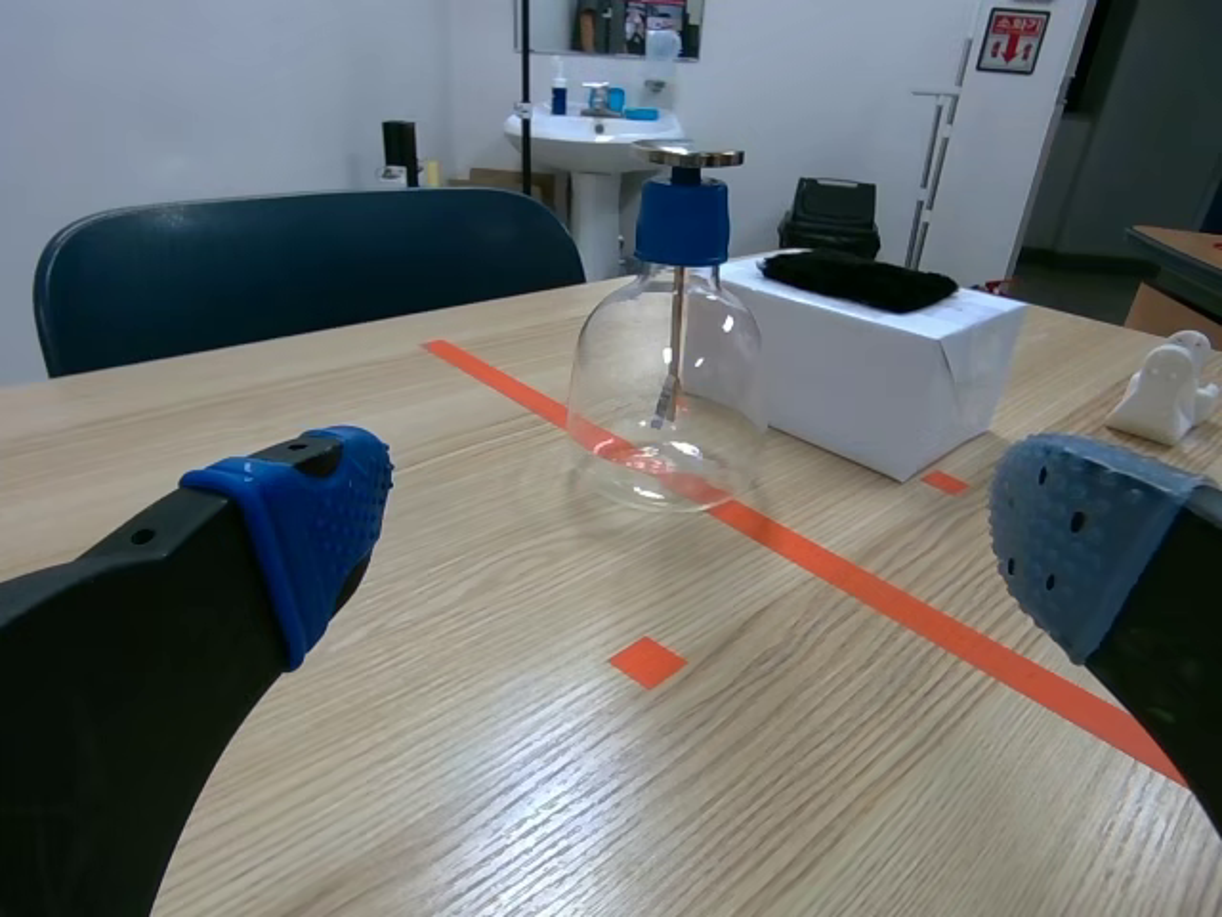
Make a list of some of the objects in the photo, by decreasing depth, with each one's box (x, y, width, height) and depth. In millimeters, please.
- cardboard box: [449, 168, 110, 44]; 2394 mm
- black chair: [779, 178, 103, 82]; 2391 mm
- red wall sign: [978, 10, 72, 65]; 2190 mm
- white sink: [504, 105, 180, 176]; 2156 mm
- dark blue chair: [34, 189, 550, 187]; 507 mm
- white figurine: [1107, 332, 111, 113]; 426 mm
- black fuzzy cloth: [760, 250, 199, 63]; 411 mm
- white box: [722, 256, 303, 225]; 372 mm
- soap dispenser bottle: [567, 141, 201, 371]; 312 mm

